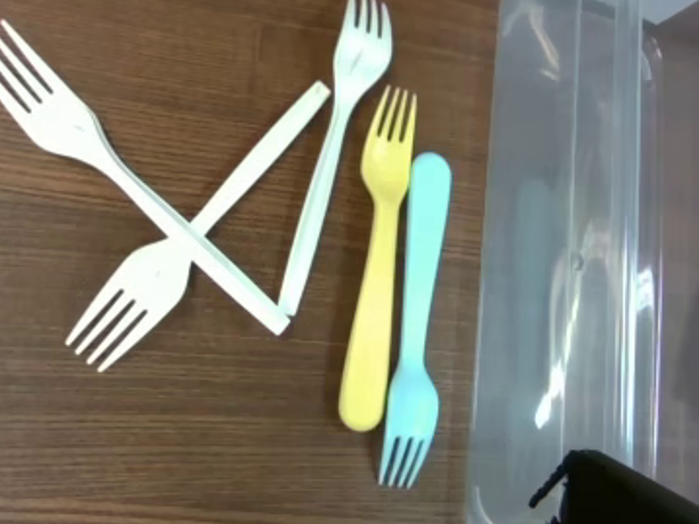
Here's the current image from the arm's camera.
Question: Rotate this image 180 degrees: would the white fork at [143, 291] then appear lower than the yellow fork at [390, 139]?
A. no B. yes
Answer: A. no

Question: Which way do you tap the white fork at [143, 291], left or right in this view, to close the gap between it and the yellow fork at [390, 139]?
A. left B. right
Answer: B. right

Question: In a top-bottom mirrored copy of this photo, which side shows the white fork at [143, 291], left or right?
A. left B. right
Answer: A. left

Question: Which of the yellow fork at [390, 139] or the white fork at [143, 291] sits with a smaller gap to the image's lower border?
A. the white fork B. the yellow fork
Answer: A. the white fork

Question: I want to add a text label beside the yellow fork at [390, 139] on its side facing the gripper. Should it go to the left or right of the yellow fork at [390, 139]?
A. left B. right
Answer: A. left

